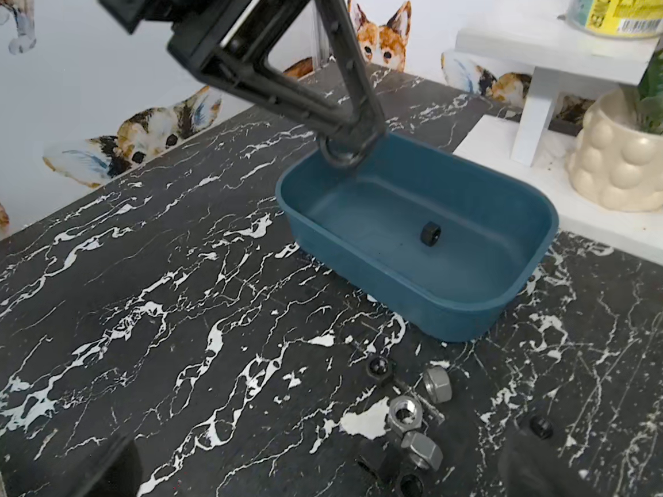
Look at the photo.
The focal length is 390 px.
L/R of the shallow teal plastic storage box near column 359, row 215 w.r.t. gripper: right
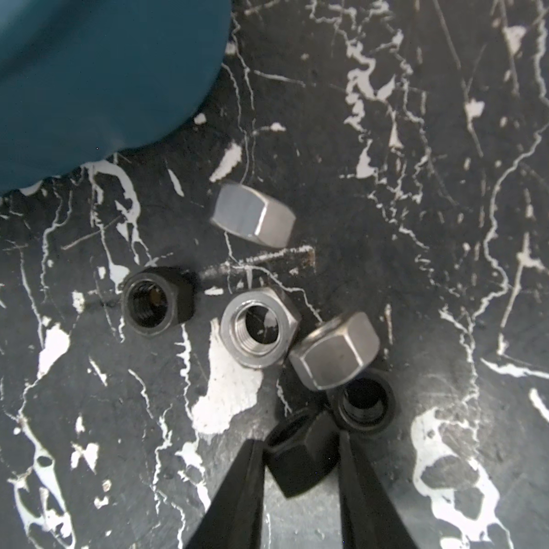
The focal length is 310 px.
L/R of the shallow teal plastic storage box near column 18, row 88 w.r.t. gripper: left
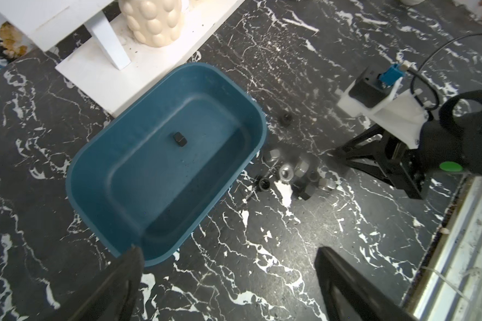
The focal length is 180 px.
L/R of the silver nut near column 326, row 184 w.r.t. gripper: right
